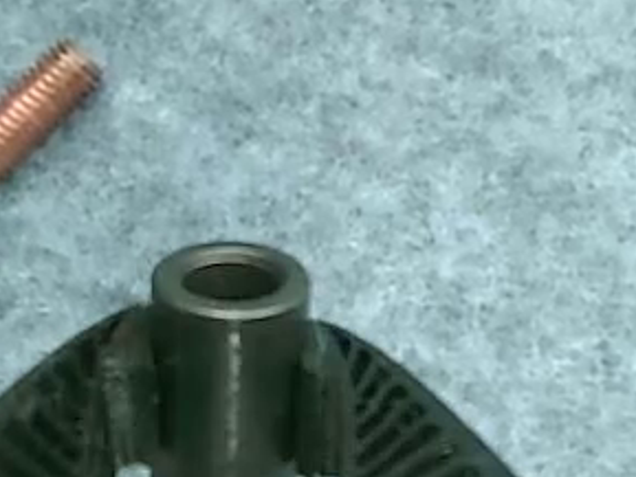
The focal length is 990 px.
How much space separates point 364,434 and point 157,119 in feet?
0.23

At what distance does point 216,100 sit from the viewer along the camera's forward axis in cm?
15.5

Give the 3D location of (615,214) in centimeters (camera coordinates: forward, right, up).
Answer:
(15.8, 4.7, 0.4)

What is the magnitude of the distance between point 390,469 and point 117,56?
0.08 metres

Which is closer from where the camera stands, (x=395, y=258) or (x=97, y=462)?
(x=97, y=462)

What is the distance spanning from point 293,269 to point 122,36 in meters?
0.06

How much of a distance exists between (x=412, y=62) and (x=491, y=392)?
5.3 cm

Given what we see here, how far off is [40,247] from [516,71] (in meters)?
0.08

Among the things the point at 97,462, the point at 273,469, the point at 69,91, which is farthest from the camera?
the point at 69,91

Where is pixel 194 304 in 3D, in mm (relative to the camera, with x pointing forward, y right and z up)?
(114, -14, -8)

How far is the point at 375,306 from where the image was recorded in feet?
0.52

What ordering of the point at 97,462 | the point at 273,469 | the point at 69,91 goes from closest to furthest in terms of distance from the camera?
the point at 97,462 → the point at 273,469 → the point at 69,91

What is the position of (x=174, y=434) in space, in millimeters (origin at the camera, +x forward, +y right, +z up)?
(118, -17, -23)

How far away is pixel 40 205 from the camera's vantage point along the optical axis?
0.508 ft

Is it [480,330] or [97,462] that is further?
[480,330]

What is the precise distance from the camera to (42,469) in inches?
3.84

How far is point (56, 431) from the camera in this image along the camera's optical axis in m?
0.10

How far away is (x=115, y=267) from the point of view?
0.511ft

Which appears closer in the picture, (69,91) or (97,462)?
(97,462)

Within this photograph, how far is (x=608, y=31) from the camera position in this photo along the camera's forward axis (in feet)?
0.51

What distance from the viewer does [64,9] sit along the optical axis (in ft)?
0.50

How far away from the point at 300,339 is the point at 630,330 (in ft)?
0.21

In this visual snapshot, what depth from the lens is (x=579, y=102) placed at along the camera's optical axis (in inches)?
6.18
